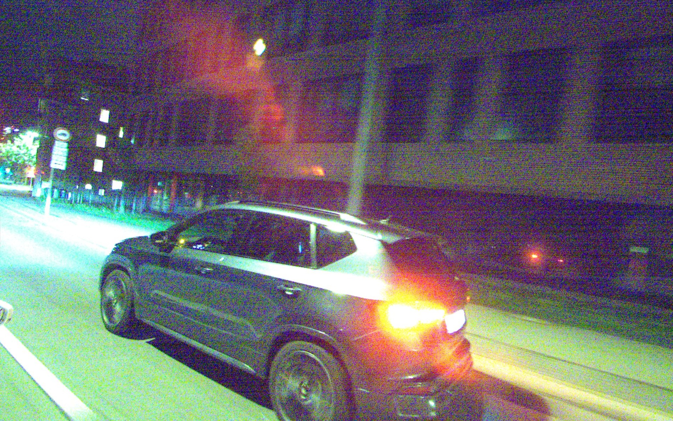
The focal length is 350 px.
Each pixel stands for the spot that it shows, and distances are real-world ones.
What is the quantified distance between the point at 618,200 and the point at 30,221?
845 inches

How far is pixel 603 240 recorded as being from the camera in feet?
36.7

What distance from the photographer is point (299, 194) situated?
18.2 meters

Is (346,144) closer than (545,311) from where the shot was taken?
No

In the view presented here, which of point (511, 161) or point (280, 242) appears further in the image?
point (511, 161)

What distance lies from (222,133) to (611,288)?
1927 cm

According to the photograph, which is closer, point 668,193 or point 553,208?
point 668,193

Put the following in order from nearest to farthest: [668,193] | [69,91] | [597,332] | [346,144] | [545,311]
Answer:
[597,332], [545,311], [668,193], [346,144], [69,91]

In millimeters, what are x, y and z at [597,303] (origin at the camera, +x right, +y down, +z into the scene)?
(6658, 2054, 8862)

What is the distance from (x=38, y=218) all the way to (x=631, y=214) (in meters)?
22.9

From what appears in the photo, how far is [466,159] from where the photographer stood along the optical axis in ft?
38.6

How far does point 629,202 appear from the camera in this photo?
10759 mm

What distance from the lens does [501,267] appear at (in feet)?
42.2

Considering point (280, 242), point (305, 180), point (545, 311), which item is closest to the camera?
point (280, 242)

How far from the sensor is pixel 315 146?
607 inches

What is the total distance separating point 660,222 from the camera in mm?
11932

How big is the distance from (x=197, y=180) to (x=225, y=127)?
647 centimetres

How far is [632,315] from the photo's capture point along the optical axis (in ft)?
25.3

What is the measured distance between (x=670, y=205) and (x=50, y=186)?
4889 centimetres

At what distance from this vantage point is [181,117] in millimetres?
23137

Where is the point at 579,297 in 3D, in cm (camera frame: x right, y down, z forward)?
(716, 222, 1026)

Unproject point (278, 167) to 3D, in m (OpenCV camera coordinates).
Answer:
(-2.88, -2.41, 16.68)

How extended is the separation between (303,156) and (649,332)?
12837 mm
